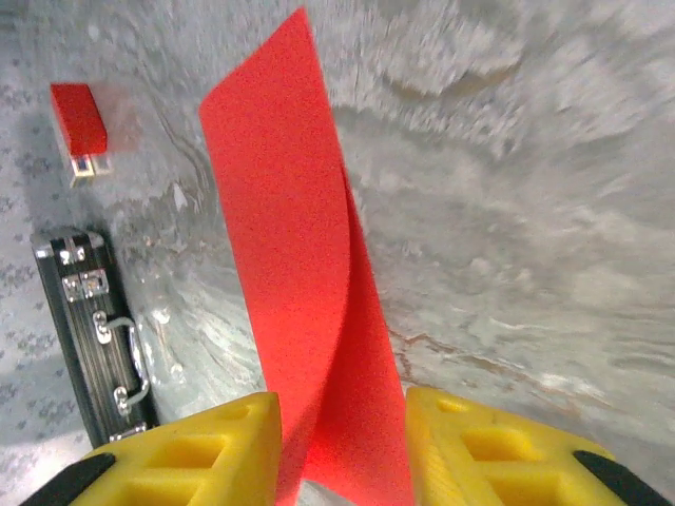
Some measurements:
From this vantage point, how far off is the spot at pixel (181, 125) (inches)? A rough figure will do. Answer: 9 inches.
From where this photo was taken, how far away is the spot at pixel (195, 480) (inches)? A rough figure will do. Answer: 2 inches.
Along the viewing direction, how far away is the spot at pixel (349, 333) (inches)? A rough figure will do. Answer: 6 inches.
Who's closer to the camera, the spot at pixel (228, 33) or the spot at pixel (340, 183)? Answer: The spot at pixel (340, 183).
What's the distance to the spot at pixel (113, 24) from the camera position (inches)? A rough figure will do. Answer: 11 inches.
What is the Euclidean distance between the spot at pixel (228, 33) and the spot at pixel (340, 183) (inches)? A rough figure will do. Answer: 4 inches.
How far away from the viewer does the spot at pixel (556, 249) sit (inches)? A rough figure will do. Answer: 4 inches.
